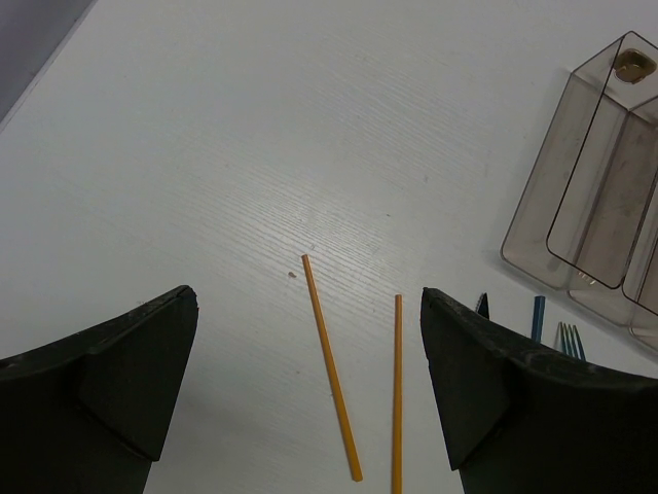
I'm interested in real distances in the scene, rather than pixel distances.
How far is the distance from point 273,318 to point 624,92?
427 millimetres

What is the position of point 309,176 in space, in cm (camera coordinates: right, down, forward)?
(-1.0, -6.5, 35.4)

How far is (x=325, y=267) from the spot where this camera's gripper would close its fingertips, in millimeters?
196

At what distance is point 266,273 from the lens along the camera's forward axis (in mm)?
335

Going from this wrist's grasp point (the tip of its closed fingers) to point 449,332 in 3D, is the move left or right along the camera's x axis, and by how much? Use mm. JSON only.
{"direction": "right", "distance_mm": 42}

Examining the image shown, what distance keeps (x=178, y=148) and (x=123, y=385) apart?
0.277 metres

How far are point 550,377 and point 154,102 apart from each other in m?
0.356

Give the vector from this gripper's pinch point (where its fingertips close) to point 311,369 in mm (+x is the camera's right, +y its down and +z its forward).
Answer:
(-3, 81, 182)

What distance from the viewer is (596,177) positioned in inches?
16.22

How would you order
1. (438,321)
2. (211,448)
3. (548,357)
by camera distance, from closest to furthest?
1. (548,357)
2. (438,321)
3. (211,448)

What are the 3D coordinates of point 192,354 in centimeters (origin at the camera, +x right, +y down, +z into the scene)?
(-10.1, 8.1, 31.6)

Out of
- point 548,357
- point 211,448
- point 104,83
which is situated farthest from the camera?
point 104,83

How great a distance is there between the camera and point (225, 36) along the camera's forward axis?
35.7 cm

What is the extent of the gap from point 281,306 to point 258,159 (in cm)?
12.7

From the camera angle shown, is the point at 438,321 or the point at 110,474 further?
the point at 438,321

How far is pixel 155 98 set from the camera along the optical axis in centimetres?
33.8

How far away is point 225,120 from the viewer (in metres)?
0.347

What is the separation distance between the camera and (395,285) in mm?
354

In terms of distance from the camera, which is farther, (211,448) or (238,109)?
(238,109)

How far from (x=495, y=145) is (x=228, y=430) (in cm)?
35.2

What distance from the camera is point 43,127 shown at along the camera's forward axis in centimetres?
31.9

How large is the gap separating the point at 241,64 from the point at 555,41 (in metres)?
0.332

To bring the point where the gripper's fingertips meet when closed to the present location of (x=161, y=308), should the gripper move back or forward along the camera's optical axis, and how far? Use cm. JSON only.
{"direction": "back", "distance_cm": 3.1}

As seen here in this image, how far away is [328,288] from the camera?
34.3cm

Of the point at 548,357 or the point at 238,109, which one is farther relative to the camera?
the point at 238,109

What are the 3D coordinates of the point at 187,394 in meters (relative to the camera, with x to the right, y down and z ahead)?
(-0.104, 0.111, 0.311)

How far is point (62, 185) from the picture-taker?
316 millimetres
